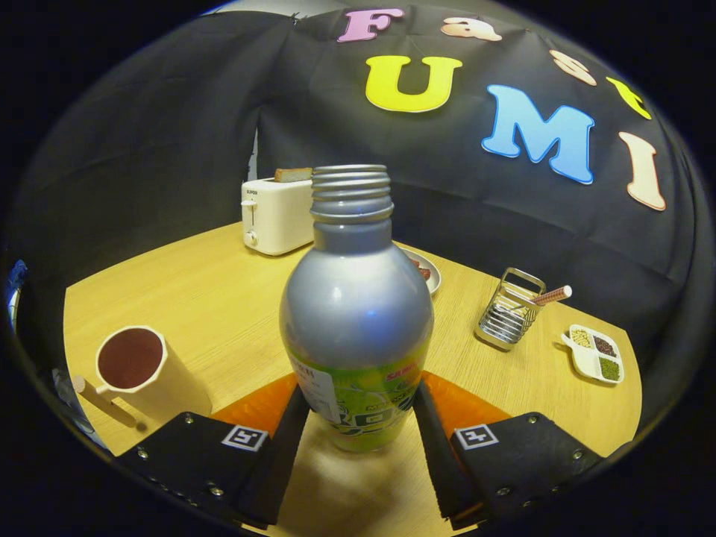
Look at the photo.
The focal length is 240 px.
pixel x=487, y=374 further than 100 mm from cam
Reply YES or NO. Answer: YES
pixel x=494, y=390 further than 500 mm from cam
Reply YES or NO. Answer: NO
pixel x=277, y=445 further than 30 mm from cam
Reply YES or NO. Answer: YES
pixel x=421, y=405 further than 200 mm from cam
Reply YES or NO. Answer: NO
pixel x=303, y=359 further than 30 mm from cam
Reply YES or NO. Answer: YES
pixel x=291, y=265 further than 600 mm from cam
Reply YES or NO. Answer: NO
